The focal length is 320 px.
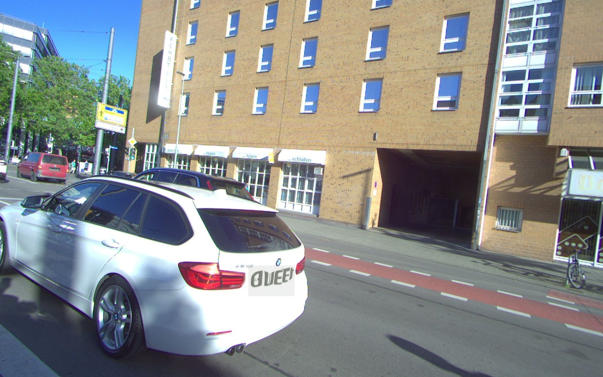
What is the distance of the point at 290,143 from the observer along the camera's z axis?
66.8ft

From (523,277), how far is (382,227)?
9.31m

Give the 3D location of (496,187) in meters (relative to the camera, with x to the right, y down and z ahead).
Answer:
(9.05, -0.04, 15.05)

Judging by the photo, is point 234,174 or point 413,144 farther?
point 234,174

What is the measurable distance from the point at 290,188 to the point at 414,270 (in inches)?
486

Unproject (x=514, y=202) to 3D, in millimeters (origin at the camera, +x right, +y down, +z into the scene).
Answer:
(9608, 623, 14657)

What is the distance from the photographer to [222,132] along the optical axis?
23.5 meters

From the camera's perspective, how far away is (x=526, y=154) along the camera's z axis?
14559 millimetres

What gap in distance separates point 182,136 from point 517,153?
73.0 feet

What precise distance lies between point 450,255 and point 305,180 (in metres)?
9.62

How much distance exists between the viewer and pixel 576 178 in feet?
41.6

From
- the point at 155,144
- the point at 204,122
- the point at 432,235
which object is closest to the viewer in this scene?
the point at 432,235

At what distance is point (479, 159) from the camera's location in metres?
17.5

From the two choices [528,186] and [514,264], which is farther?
[528,186]

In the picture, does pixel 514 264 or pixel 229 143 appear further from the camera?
pixel 229 143

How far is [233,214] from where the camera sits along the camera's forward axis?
2674mm

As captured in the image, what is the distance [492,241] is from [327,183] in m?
8.71

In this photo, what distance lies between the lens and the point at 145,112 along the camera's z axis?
28711 millimetres

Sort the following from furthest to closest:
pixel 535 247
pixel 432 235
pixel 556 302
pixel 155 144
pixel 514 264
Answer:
1. pixel 155 144
2. pixel 432 235
3. pixel 535 247
4. pixel 514 264
5. pixel 556 302

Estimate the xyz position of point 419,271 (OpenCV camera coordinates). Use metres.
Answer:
(3.26, 2.20, 8.92)

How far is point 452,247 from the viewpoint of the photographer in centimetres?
1455

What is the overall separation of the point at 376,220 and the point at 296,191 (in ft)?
16.7

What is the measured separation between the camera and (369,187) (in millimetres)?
17495
